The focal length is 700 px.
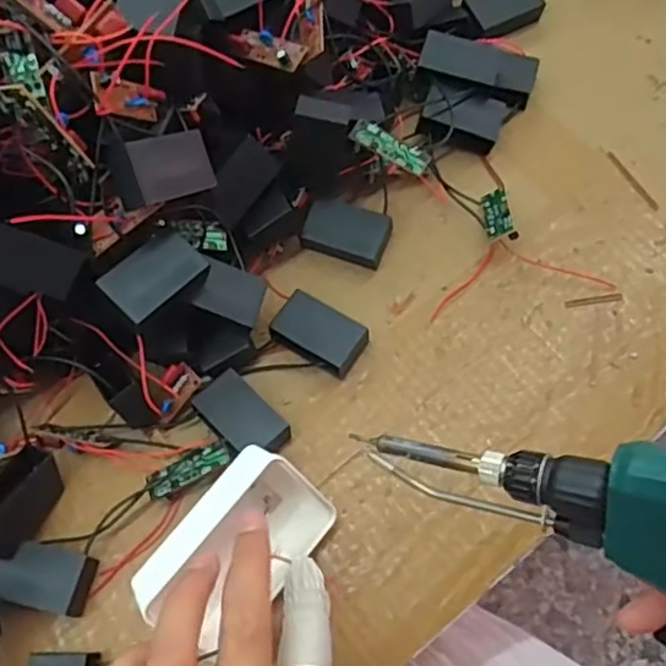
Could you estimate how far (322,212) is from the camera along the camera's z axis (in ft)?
1.34

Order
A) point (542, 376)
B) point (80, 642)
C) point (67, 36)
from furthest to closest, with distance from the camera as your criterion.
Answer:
1. point (542, 376)
2. point (80, 642)
3. point (67, 36)

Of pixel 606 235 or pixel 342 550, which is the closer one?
pixel 342 550

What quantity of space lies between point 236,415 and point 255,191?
12.3cm

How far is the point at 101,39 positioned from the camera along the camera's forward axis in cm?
29.9

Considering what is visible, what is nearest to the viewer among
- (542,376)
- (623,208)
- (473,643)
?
(542,376)

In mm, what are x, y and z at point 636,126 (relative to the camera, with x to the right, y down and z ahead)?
(190, -129, 438)

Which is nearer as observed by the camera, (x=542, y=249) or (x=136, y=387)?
(x=136, y=387)

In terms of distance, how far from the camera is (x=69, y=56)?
0.983 feet

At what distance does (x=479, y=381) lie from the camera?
379 mm

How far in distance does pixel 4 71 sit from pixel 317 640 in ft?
0.88

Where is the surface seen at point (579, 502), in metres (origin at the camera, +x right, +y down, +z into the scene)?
(0.087, 0.060, 0.246)

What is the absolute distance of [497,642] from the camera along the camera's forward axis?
0.48 metres

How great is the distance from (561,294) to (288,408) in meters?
0.17

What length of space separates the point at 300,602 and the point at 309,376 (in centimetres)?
14.0

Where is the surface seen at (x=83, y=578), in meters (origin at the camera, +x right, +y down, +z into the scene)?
(-0.125, 0.124, 0.348)

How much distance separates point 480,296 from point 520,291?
2.3 cm

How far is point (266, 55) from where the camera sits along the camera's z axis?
0.38 m

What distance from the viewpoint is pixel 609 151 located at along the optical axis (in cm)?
43.1

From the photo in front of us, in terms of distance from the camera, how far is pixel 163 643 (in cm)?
22.9

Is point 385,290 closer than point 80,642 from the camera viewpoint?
No

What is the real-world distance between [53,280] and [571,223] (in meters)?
0.29

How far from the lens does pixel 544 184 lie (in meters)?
0.42
